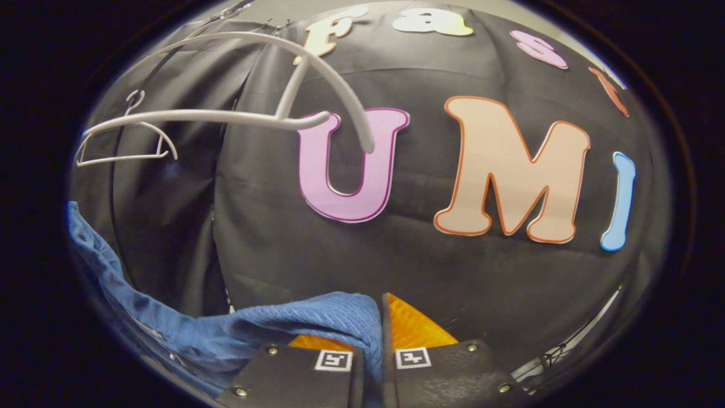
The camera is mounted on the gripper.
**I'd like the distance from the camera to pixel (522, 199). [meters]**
Roughly 0.273 m.

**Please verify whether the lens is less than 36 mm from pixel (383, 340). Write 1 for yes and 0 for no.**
0

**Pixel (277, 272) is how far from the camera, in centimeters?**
Roughly 49.5 cm.

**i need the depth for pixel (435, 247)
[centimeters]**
Roughly 36.0 cm.

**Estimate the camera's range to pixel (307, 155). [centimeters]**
Roughly 46.9 cm.

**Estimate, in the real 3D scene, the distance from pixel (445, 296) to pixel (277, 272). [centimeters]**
Roughly 43.9 cm.

